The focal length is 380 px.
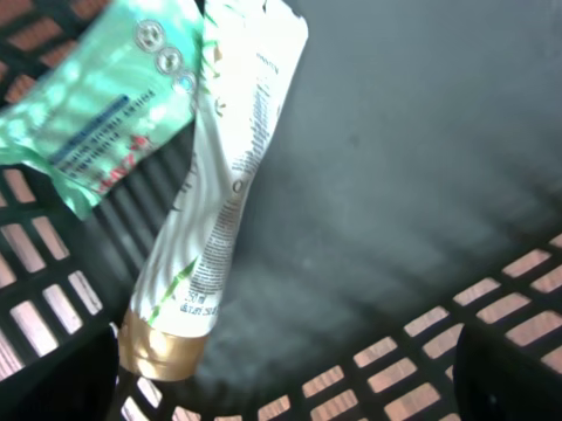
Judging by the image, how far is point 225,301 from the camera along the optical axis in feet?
0.81

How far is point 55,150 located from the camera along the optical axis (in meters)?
0.18

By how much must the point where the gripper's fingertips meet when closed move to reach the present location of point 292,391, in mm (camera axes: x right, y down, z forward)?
(8, 78, 139)

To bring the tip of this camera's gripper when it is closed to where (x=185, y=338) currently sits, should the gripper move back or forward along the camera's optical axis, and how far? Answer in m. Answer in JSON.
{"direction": "forward", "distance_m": 0.098}

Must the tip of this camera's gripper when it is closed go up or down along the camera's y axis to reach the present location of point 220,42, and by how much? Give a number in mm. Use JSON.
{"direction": "up", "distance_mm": 113}

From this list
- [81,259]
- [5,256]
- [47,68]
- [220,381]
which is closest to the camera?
[5,256]

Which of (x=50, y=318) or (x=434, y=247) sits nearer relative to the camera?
(x=50, y=318)

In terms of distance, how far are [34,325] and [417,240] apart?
8.62 inches

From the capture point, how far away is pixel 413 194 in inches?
9.82

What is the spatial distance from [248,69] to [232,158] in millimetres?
44

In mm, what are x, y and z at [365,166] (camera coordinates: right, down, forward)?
(55, -28, 245)

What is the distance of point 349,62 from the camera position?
23.8cm

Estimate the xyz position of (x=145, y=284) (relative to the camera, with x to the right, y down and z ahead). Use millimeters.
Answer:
(-71, 39, 198)

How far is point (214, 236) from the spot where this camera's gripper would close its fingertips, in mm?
98

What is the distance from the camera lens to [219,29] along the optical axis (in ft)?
0.58

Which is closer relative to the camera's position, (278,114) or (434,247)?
(278,114)

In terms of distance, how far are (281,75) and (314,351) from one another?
0.569ft

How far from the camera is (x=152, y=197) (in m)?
0.23

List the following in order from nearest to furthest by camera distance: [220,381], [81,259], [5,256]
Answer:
[5,256], [81,259], [220,381]

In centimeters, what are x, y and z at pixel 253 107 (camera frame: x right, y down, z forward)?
(-1.3, -5.0, 18.4)

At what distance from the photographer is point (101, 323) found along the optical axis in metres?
0.21

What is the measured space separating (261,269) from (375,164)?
0.328 feet

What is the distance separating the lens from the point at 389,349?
227 millimetres

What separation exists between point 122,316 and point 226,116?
0.453 feet

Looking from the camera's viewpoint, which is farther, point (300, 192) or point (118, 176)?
point (300, 192)

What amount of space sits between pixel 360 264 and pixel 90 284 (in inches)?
6.52

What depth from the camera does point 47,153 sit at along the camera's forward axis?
181mm
